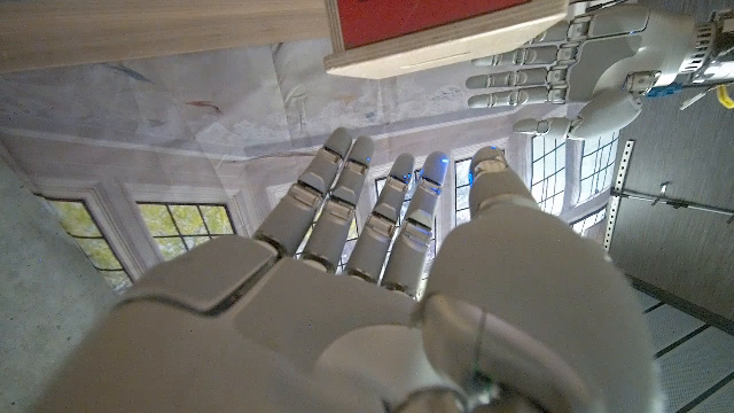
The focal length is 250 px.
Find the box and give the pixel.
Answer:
(436, 54)

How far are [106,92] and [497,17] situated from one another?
626 mm

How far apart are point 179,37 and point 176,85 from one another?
0.111 meters

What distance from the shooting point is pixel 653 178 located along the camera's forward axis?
1617mm

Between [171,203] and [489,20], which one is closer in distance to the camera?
[489,20]

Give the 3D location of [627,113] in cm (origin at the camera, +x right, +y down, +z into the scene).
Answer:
(28.1, -10.4, 27.9)

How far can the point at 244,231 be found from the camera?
59.2 centimetres

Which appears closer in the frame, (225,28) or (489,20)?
(489,20)

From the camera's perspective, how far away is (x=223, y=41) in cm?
44.1

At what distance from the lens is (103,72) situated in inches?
17.37

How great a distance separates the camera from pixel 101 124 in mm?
459

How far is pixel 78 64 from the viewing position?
16.71 inches

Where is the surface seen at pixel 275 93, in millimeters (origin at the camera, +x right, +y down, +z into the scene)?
(-199, -235, 530)

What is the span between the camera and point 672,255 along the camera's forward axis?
162.3cm

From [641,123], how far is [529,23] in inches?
86.38

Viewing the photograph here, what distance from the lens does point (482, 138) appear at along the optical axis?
27.69 inches

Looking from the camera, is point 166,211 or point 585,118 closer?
point 585,118

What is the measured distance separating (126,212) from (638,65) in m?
0.832

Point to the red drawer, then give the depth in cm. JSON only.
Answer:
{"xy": [442, 17], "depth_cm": 15.3}
